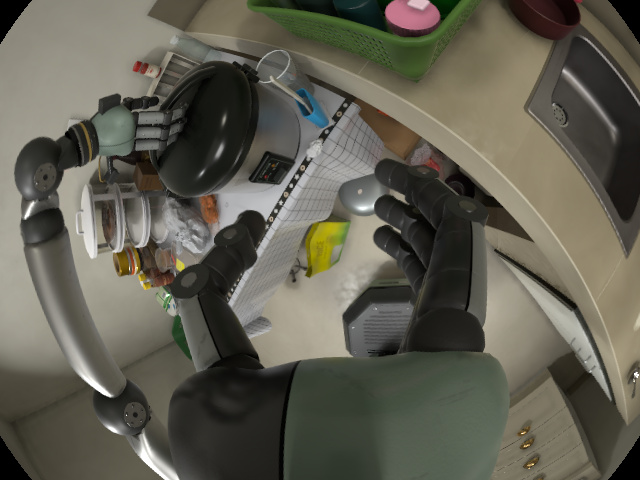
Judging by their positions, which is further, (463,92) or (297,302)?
(297,302)

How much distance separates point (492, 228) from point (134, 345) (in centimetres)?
261.4

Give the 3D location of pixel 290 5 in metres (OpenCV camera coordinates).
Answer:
(-0.049, -0.393, 0.229)

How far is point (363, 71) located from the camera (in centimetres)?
29.3

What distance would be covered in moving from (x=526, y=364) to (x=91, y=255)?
92.42 inches

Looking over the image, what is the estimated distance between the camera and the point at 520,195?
0.772 feet

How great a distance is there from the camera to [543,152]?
20.3 cm

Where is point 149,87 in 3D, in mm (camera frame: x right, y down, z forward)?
(-625, -559, 524)

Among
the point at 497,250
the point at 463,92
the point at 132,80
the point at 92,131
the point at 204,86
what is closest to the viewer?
the point at 92,131

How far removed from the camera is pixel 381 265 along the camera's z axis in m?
1.21

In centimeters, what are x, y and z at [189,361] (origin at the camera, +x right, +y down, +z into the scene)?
(-146.0, 135.9, 198.2)

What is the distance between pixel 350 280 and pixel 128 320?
1667mm

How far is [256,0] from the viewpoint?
0.719ft

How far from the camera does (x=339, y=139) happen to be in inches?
19.47

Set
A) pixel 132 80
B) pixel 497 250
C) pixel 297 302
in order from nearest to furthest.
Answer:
pixel 132 80
pixel 497 250
pixel 297 302

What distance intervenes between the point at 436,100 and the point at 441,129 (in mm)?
46

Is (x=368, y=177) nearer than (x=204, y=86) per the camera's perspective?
No

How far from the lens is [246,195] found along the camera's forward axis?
0.60 m

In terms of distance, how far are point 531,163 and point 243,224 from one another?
38.3 centimetres

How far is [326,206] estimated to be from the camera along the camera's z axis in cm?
74.9

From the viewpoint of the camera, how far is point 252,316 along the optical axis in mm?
1080

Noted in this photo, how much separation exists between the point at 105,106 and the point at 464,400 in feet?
1.23
